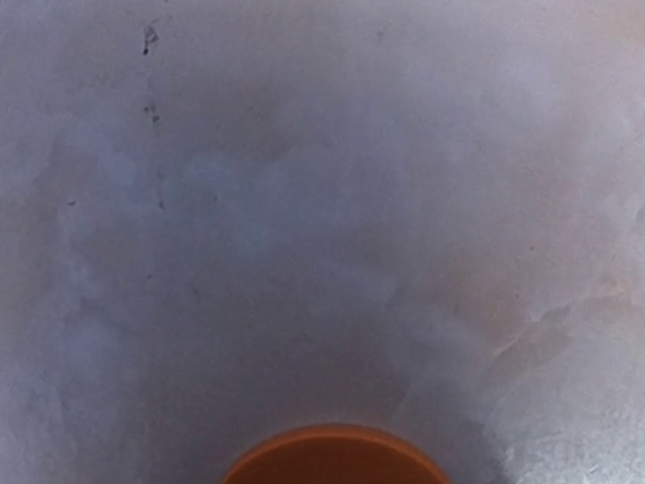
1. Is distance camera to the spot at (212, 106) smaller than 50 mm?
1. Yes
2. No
2
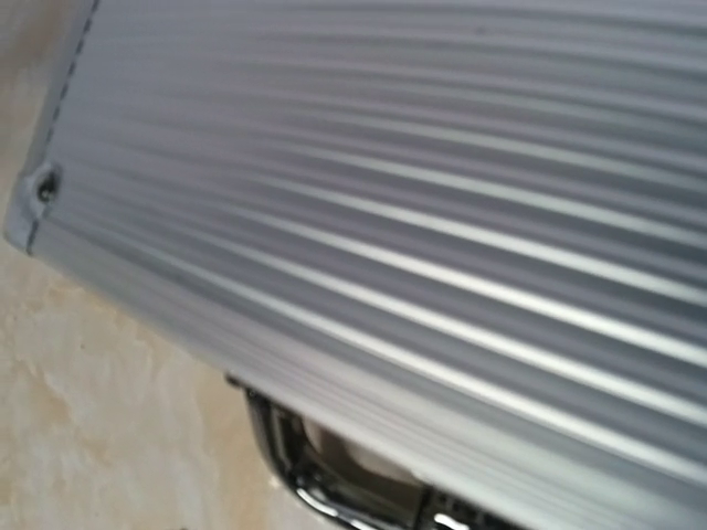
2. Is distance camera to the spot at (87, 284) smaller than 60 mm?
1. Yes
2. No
2
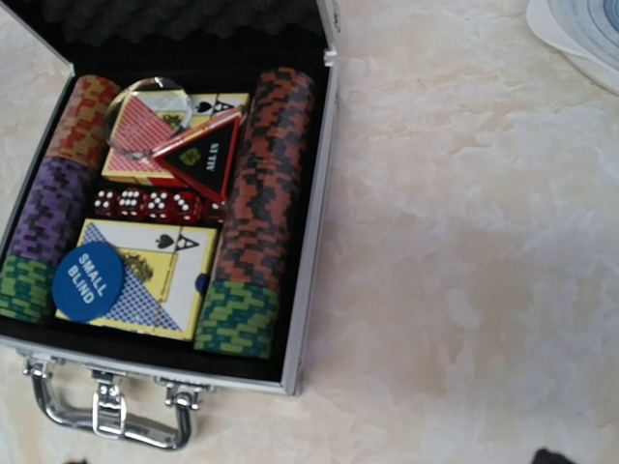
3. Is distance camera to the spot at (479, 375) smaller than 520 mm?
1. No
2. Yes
2
